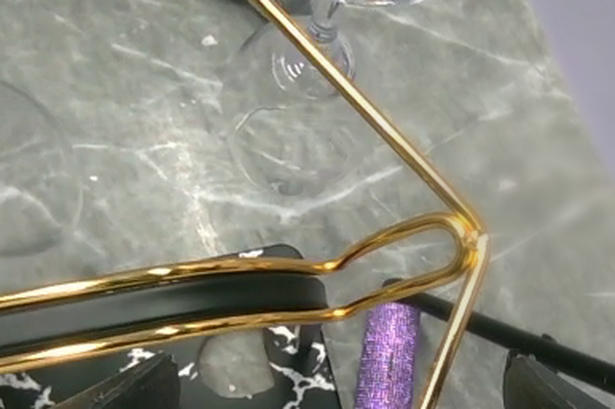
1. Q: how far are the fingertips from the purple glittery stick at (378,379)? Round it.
0.27 meters
